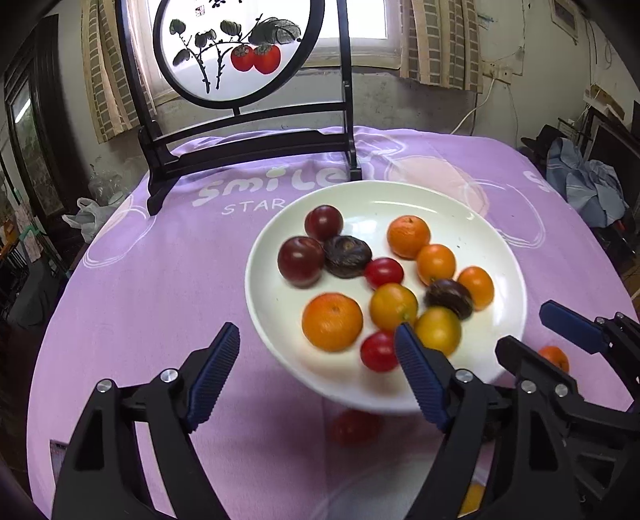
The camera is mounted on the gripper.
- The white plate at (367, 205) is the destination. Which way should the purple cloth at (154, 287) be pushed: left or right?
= right
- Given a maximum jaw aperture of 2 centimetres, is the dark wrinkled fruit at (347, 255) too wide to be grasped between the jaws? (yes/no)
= Yes
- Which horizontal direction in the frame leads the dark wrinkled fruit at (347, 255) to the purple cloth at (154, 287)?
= left
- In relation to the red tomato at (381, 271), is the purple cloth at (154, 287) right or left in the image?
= left
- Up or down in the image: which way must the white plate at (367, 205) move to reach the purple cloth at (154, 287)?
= down
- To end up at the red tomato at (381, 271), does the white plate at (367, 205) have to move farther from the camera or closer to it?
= closer
